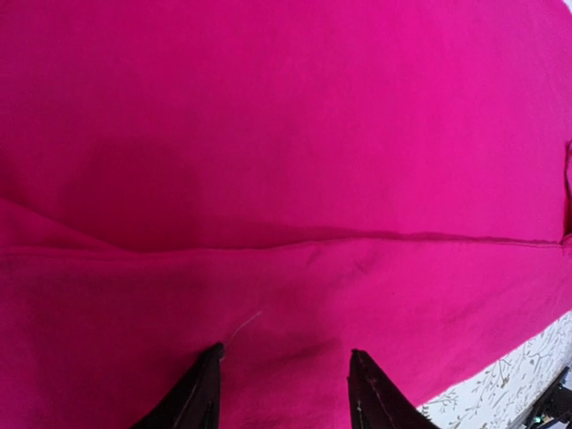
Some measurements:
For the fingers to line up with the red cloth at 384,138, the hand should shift 4 centimetres right.
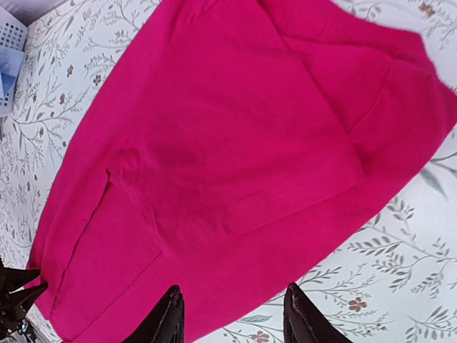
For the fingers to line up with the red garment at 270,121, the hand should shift 3 centimetres right.
